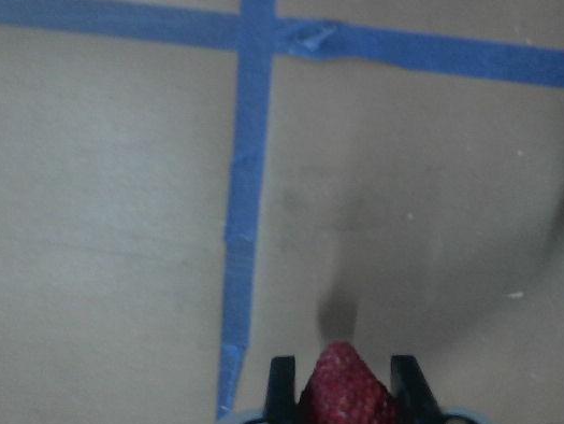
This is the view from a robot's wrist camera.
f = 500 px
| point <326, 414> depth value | 13.0 cm |
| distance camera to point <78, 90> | 15.4 cm |
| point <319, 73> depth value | 14.4 cm |
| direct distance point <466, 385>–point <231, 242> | 9.6 cm |
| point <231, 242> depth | 16.4 cm |
